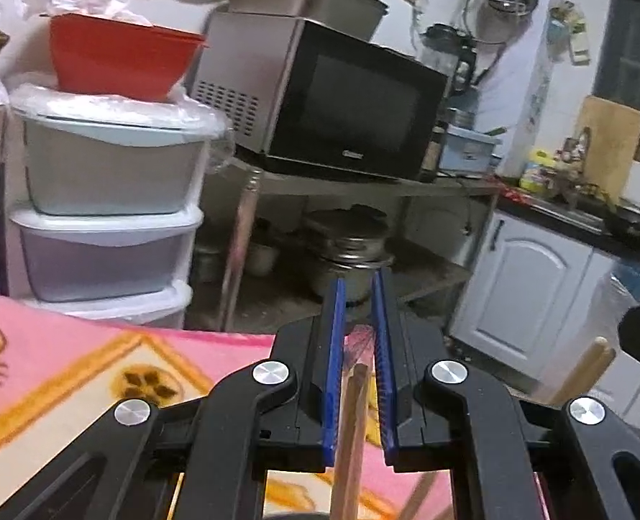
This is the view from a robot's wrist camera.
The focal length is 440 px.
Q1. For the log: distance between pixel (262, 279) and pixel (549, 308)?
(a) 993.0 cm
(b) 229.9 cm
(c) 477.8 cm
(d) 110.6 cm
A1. d

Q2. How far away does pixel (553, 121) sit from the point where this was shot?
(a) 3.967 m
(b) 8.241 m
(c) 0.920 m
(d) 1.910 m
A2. d

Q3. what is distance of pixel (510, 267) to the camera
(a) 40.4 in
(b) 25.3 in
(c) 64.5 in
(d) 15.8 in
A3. c

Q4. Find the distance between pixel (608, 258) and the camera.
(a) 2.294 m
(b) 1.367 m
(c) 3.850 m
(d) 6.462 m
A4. b

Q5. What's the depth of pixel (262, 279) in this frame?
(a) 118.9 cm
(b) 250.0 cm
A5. a

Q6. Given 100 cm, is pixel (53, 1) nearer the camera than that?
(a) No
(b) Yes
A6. b

